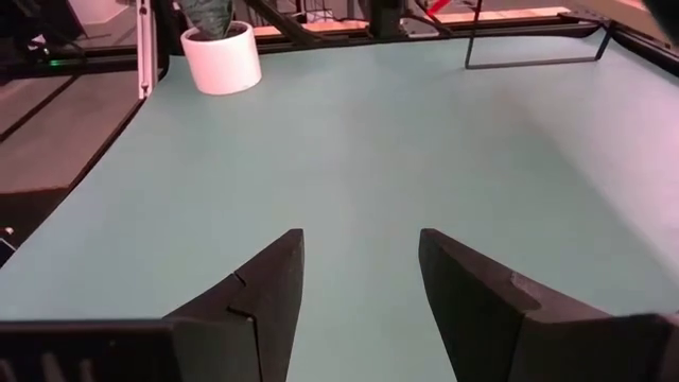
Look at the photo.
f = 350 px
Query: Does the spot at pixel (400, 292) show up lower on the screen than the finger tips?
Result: Yes.
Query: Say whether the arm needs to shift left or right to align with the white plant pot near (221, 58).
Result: Left.
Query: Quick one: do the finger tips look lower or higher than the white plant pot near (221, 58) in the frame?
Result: Lower.
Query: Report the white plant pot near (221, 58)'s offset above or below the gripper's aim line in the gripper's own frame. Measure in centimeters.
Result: 6 centimetres up.
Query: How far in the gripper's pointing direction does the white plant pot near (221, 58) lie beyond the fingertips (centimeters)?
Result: 39 centimetres.
